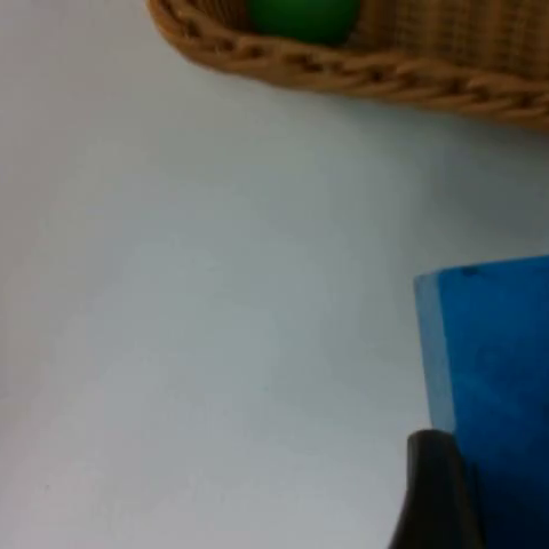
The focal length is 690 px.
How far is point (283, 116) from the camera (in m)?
0.306
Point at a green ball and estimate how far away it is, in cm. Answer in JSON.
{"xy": [317, 22], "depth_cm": 26.4}
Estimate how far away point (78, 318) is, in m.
0.296
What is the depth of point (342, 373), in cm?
28.8
